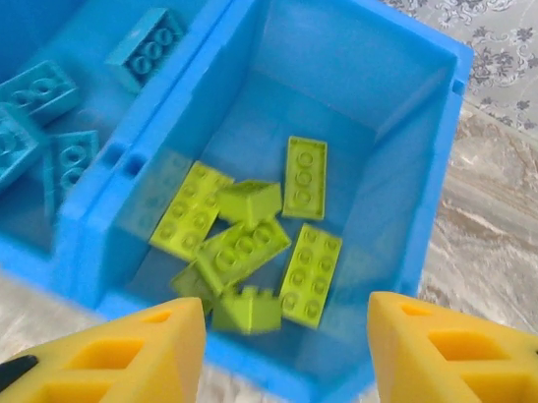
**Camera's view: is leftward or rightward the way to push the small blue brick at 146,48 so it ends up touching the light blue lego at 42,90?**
leftward

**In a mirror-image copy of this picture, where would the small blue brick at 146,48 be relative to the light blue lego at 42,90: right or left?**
left

